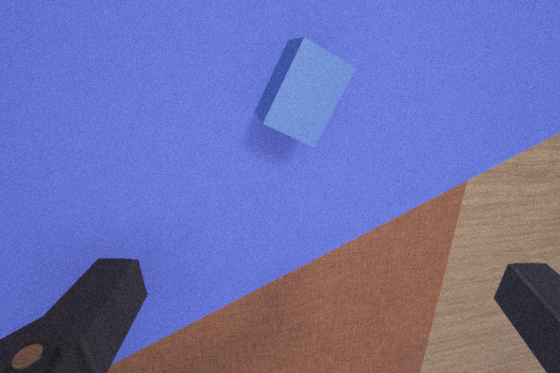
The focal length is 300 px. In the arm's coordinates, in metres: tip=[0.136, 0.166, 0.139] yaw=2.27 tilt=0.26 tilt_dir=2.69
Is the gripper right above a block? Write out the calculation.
Block: pixel (303, 90)
Where the gripper would land: (261, 150)
Gap right in the picture ≈ 0.018 m
Gap up in the picture ≈ 0.043 m
Picture right, in the arm's axes = (cos(yaw), sin(yaw)) = (cos(2.27), sin(2.27)) = (-0.644, 0.765)
Picture up, in the arm's axes = (-sin(yaw), cos(yaw)) = (-0.765, -0.644)
Move = gap right × picture right + gap up × picture up = 0.018 × (-0.644, 0.765) + 0.043 × (-0.765, -0.644) = (-0.044, -0.014) m
New position = tip + move = (0.136, 0.166) + (-0.044, -0.014) = (0.092, 0.152) m
Distance to move = √((-0.044)² + (-0.014)²) = 0.046 m
Lined up (within 0.02 m)? 0.046 ≥ 0.02, so no
